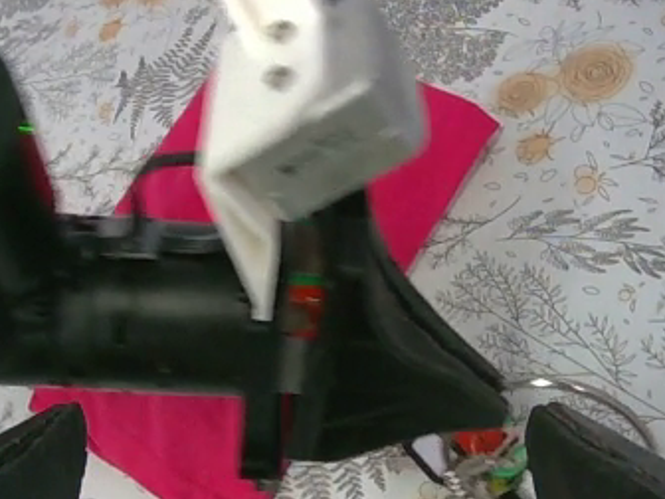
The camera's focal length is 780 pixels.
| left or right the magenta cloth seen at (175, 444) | left |
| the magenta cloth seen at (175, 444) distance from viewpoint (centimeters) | 44.6 |
